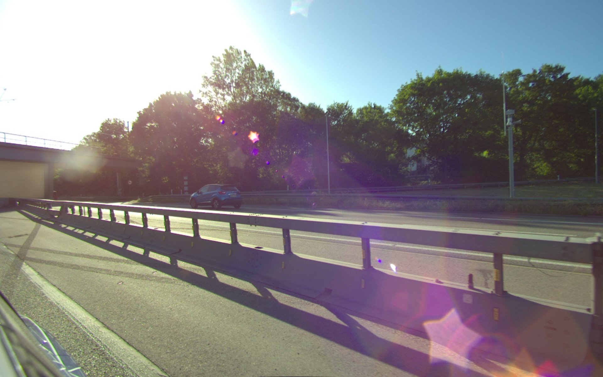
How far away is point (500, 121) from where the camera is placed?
130 feet

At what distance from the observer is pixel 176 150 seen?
155 feet

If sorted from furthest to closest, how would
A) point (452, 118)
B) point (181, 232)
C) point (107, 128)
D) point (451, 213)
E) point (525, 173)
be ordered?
1. point (107, 128)
2. point (525, 173)
3. point (452, 118)
4. point (451, 213)
5. point (181, 232)

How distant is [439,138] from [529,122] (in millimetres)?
12355

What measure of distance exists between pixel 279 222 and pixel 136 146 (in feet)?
147

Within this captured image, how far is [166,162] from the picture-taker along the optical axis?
46409mm

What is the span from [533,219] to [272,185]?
39.1 m

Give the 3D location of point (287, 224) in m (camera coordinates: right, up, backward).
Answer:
(-0.32, -1.22, -10.61)

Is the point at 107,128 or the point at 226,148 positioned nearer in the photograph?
the point at 226,148

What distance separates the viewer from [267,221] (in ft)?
38.8

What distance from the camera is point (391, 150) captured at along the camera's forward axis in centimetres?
4960

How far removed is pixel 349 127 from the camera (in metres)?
45.4

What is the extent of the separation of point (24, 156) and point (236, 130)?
26113mm

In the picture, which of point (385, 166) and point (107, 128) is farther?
point (107, 128)

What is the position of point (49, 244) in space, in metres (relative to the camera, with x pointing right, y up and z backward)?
(-7.07, -1.57, -8.94)

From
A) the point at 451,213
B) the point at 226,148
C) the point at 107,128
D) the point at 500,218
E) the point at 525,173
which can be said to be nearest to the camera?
the point at 500,218

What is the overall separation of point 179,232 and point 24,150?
37500 mm

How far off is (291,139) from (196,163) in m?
17.4

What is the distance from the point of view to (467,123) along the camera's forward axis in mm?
38470

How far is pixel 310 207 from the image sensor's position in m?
20.3

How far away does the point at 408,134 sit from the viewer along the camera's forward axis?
144 ft

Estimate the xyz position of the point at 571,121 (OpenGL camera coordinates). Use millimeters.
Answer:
(41308, 9670, -47204)

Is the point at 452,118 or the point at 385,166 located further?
the point at 385,166
